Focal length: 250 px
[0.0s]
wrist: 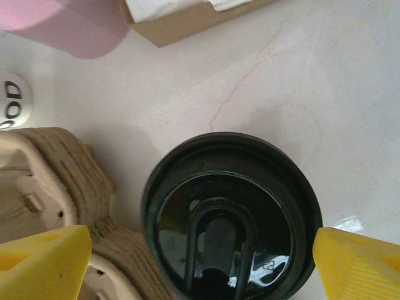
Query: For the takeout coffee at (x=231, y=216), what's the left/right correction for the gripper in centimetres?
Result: right 1.2
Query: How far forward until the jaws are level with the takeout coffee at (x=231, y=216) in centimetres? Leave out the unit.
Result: 1.1
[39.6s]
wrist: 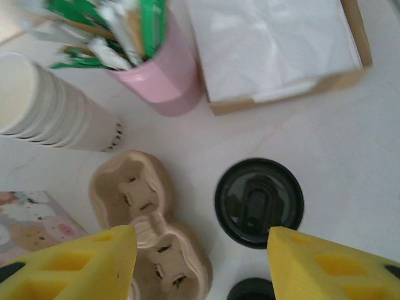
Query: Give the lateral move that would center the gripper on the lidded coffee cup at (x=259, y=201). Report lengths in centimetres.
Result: right 5.5
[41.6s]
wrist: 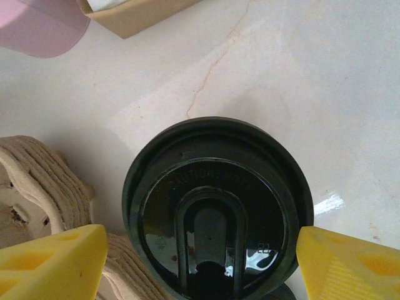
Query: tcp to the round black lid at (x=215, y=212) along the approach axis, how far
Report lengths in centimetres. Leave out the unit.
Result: 0.7
